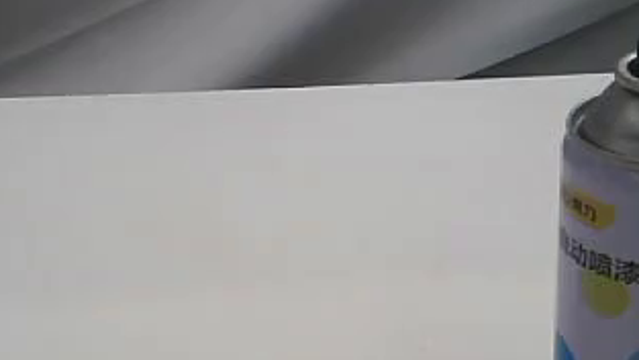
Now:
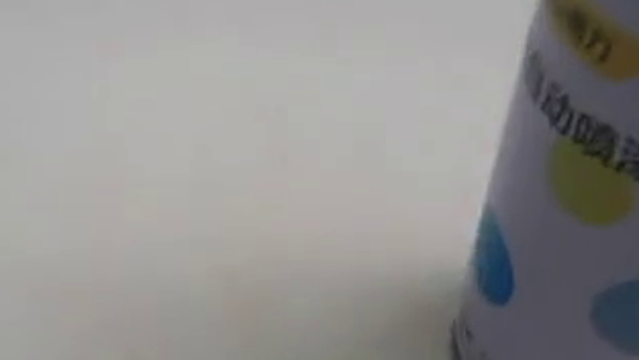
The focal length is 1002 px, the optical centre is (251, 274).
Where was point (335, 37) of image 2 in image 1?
[446, 271]
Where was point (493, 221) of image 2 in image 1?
[560, 339]
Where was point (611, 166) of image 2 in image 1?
[612, 278]
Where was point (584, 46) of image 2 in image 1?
[583, 214]
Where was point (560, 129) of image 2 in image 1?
[582, 264]
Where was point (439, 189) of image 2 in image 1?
[531, 355]
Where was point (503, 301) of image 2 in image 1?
out of view
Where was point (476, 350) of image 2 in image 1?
out of view
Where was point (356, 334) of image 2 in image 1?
out of view
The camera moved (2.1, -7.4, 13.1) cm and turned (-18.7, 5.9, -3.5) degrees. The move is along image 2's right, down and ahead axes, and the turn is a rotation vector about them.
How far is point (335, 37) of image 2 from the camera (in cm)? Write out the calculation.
Match in image 1: (446, 271)
Lens distortion: small
With the camera's turn undone = (446, 271) rotated by (18.7, -5.9, 3.5) degrees = (358, -56)
Parallax in y = -56 - 37 = -93 px
Pixels from centre = -56 - 274 = -330 px
Depth = (focal length * move down - pixels from centre * move ahead) / parallax = (1002 * (-7.4) - (-330) * 13.1) / (-93) = (-7414.8 - (-4323)) / (-93) = -3091.8 / (-93) = 33.2 cm
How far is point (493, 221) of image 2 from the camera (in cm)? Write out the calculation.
Match in image 1: (560, 339)
Lens distortion: small
With the camera's turn undone = (560, 339) rotated by (18.7, -5.9, 3.5) degrees = (462, 24)
Parallax in y = 24 - 221 = -197 px
Pixels from centre = 24 - 274 = -250 px
Depth = (focal length * move down - pixels from centre * move ahead) / parallax = (1002 * (-7.4) - (-250) * 13.1) / (-197) = (-7414.8 - (-3275)) / (-197) = -4139.8 / (-197) = 21.0 cm
